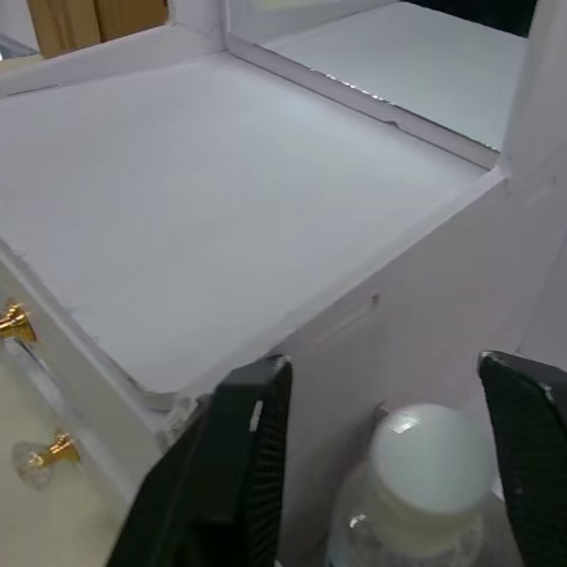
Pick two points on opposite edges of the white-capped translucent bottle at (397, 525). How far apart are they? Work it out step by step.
Physical size: about 3.5 cm
Endpoints: (331, 514), (482, 541)
Apparent size = sqrt((482 - 331)^2 + (541 - 514)^2) = 153 px
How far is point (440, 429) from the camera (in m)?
0.11
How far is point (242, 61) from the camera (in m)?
0.22
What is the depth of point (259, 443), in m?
0.07
